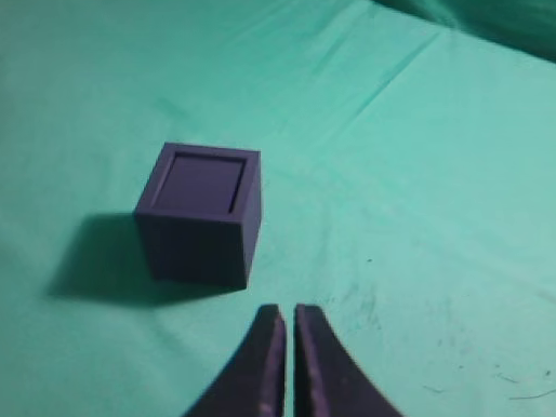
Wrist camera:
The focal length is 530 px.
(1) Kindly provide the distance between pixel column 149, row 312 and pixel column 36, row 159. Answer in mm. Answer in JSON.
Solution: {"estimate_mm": 234}
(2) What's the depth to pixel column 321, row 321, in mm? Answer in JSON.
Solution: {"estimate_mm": 107}
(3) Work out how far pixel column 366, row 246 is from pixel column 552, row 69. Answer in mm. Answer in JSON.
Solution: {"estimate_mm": 379}
